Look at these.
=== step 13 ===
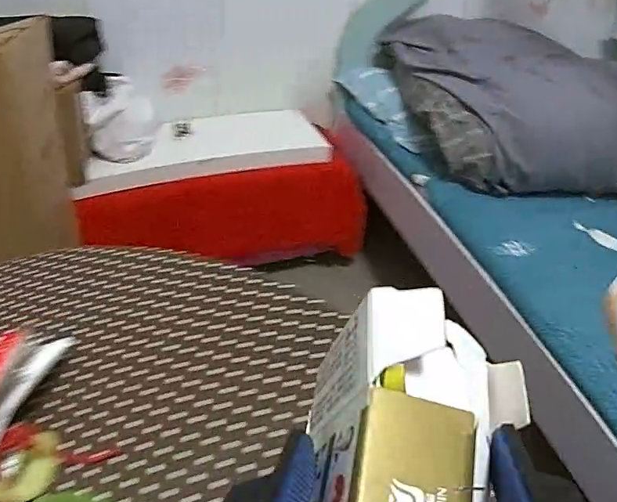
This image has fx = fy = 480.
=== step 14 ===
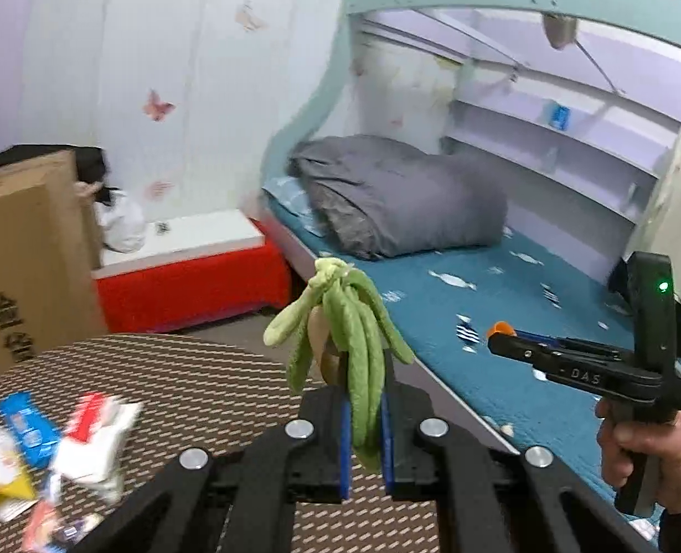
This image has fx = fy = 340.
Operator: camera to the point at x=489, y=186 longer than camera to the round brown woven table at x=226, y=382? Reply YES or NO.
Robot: YES
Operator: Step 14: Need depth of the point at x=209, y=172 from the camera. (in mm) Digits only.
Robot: 1368
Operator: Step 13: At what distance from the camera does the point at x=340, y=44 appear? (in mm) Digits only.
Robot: 1423
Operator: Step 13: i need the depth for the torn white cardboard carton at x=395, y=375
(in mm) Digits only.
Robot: 101
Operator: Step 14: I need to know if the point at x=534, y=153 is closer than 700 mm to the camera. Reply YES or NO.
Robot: NO
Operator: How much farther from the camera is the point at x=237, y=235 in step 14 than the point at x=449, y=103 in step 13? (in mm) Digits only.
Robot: 253
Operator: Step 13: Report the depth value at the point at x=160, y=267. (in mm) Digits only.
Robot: 358
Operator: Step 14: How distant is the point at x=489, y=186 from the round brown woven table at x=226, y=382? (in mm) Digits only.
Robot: 1404
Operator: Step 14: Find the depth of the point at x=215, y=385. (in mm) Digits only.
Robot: 344
